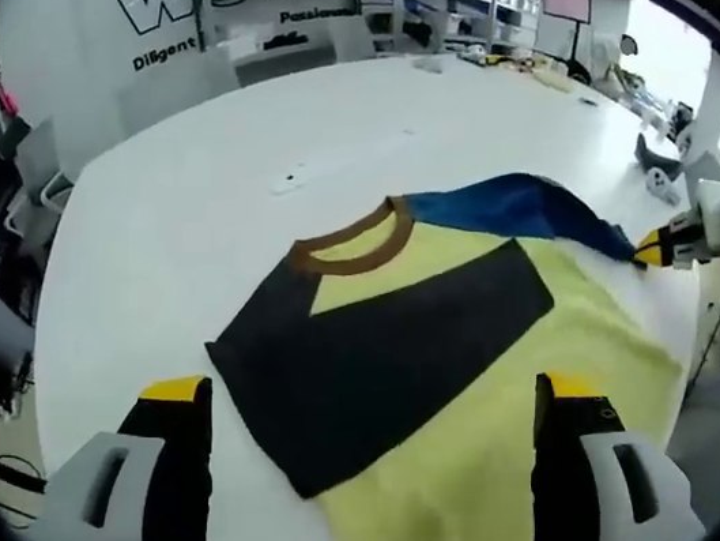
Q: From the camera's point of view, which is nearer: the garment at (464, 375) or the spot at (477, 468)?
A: the spot at (477, 468)
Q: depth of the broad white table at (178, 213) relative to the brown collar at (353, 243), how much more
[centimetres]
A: roughly 4.6 centimeters
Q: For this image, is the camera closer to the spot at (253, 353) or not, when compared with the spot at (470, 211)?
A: yes
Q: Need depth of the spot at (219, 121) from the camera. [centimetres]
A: roughly 53.5 centimeters
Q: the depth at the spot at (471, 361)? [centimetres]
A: roughly 21.3 centimeters
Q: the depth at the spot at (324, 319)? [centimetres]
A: roughly 23.8 centimeters
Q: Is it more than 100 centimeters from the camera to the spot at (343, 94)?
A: no
